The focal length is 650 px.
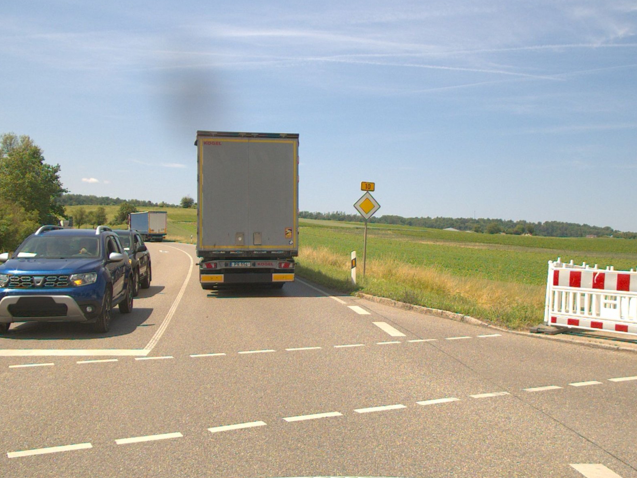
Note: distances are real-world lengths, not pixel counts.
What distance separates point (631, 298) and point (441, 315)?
347 cm

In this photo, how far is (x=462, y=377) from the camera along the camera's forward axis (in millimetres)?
7495

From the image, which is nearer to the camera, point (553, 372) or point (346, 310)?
point (553, 372)

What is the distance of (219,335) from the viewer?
10244mm

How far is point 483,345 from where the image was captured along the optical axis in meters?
9.72

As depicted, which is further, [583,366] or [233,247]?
[233,247]

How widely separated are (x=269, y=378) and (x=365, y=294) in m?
9.14

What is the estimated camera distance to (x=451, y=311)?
12.6 m

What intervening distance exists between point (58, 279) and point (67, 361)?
2.14 m

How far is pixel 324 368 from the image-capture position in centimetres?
784

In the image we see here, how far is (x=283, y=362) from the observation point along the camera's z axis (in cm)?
819

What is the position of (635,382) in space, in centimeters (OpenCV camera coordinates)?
(359, 155, 741)

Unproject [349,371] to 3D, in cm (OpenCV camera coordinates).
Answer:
(36, 149, 770)

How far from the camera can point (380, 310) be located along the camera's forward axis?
545 inches

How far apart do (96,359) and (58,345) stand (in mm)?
1326

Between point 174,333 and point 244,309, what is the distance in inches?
143

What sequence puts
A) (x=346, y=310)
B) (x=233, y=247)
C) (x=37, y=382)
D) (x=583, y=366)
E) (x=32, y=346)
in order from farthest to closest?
(x=233, y=247) → (x=346, y=310) → (x=32, y=346) → (x=583, y=366) → (x=37, y=382)

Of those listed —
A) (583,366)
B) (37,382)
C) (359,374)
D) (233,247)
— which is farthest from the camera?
(233,247)

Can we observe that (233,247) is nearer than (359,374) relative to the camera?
No

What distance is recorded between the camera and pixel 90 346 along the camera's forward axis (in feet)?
30.0

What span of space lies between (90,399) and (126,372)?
1232 mm

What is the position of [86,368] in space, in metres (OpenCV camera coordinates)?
(-2.70, 1.44, 7.58)

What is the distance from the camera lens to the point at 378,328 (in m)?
11.2
